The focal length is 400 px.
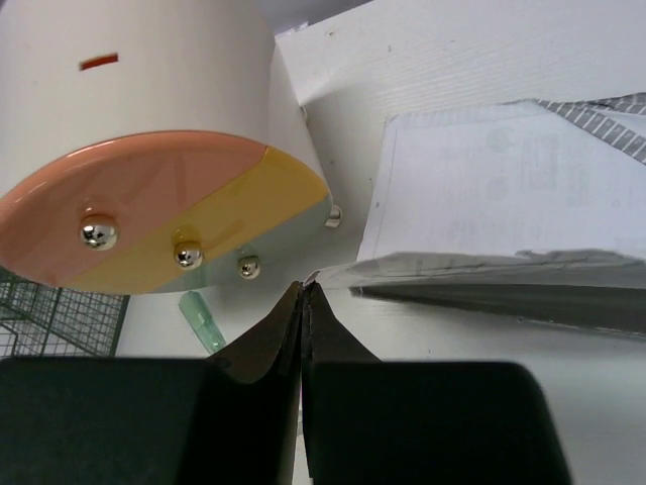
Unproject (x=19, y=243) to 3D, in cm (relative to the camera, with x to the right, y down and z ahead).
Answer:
(-18.9, -0.3, 24.3)

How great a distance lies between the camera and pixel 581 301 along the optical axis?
0.275m

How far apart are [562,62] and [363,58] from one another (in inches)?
7.47

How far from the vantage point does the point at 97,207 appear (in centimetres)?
23.0

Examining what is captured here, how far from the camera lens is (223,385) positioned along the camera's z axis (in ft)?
0.133

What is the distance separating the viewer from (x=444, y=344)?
335 mm

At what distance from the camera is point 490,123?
13.60 inches

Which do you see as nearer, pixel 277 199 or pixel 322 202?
pixel 277 199

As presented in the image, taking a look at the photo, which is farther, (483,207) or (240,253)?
(240,253)

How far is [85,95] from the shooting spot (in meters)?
0.211

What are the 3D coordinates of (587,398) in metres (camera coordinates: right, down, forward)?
(0.191, 0.108, 0.282)

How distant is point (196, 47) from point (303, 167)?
9.7 cm

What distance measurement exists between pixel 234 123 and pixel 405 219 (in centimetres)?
18.4

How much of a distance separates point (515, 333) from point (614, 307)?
6.9cm

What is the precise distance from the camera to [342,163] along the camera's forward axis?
414 millimetres

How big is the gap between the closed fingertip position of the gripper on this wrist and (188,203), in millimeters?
137

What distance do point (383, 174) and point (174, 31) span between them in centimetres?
21.5

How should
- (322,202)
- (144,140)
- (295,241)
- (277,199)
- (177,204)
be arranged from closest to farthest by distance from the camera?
(144,140) → (177,204) → (277,199) → (322,202) → (295,241)

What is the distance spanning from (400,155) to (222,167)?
0.203m

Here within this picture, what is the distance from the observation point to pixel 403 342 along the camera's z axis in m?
0.352

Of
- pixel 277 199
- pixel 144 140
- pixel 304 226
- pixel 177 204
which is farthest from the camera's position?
pixel 304 226

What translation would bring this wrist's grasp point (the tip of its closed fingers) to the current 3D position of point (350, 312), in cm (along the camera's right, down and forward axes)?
(3.3, 4.5, 23.1)

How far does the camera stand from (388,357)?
0.356 m

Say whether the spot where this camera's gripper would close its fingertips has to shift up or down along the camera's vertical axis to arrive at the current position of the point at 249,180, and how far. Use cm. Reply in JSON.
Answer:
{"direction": "up", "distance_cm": 5.9}

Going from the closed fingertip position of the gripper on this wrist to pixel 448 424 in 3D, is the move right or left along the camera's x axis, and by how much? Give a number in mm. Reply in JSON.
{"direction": "right", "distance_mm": 16}

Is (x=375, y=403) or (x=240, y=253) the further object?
(x=240, y=253)

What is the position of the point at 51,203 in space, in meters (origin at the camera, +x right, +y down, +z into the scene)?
(-0.151, -0.025, 0.217)
